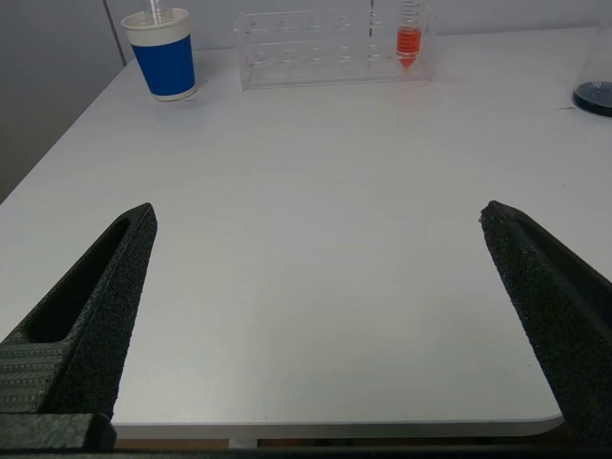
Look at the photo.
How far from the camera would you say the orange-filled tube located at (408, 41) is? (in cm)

49.2 centimetres.

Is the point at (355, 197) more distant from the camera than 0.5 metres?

No.

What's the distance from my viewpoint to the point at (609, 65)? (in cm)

41.2 centimetres.

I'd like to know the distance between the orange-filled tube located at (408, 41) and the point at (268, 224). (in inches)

12.5 inches.

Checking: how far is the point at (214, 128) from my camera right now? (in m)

0.449 metres.

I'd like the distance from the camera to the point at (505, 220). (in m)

0.109 metres.

